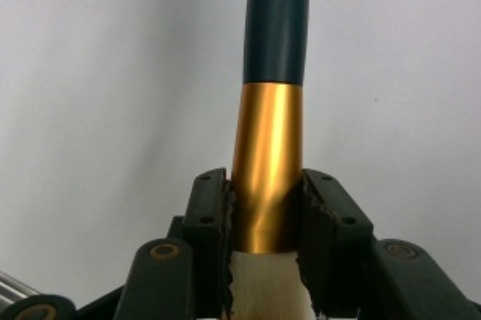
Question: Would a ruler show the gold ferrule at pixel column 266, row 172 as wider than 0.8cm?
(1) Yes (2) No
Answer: 1

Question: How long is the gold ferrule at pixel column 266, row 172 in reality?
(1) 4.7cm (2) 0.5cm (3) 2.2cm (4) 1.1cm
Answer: 1

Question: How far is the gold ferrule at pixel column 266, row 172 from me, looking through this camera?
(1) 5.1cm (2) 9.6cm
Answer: 2

